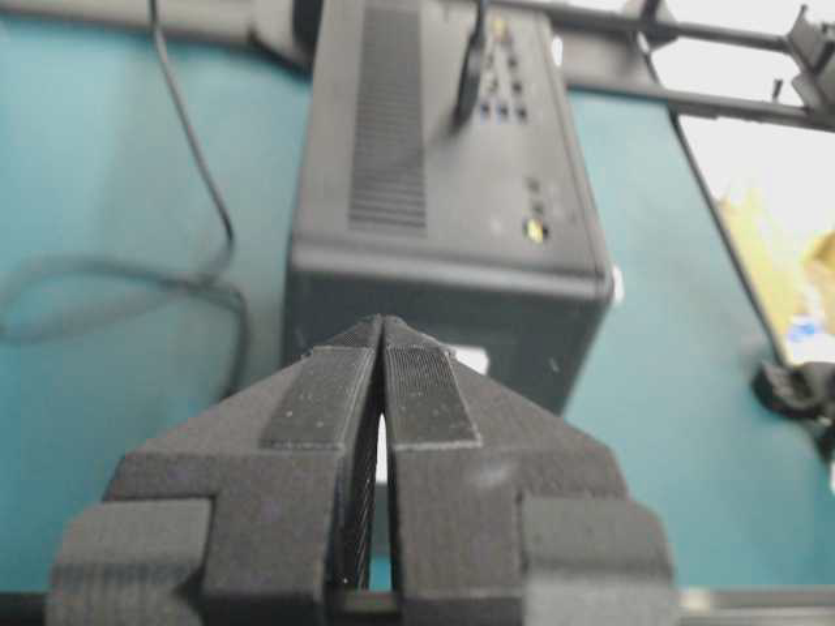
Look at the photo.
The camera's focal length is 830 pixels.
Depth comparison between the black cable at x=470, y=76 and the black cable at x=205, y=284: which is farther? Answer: black cable at x=205, y=284
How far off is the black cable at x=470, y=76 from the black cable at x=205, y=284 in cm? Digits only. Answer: 26.5
